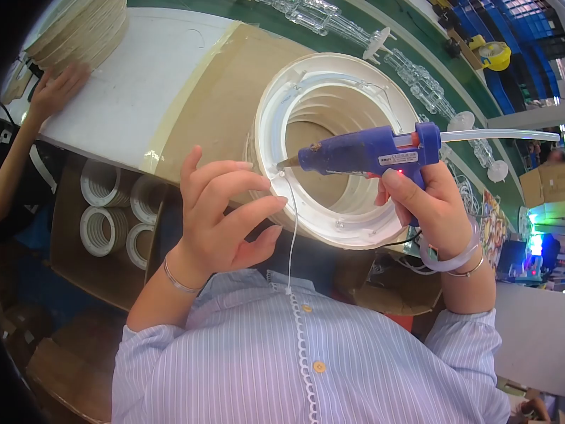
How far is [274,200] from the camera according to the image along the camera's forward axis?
6.44 inches

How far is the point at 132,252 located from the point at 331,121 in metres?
1.00

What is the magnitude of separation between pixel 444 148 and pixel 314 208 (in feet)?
1.42

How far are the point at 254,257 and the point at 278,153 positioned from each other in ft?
0.32

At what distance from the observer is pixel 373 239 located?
0.727 ft

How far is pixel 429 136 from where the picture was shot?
11.3 centimetres

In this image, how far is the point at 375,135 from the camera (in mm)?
132

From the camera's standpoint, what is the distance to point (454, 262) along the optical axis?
0.483ft

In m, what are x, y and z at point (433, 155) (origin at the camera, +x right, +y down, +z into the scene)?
(0.104, -0.041, 0.121)

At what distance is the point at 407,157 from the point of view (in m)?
0.13

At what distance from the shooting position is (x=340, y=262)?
56.8 cm

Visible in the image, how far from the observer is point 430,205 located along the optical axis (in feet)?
0.44

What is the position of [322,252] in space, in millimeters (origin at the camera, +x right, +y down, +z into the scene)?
(108, 110, 576)

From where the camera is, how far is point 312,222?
21.7 centimetres

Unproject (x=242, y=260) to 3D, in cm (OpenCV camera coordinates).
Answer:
(-3.5, 4.1, 18.3)

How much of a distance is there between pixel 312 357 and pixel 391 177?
0.18 m
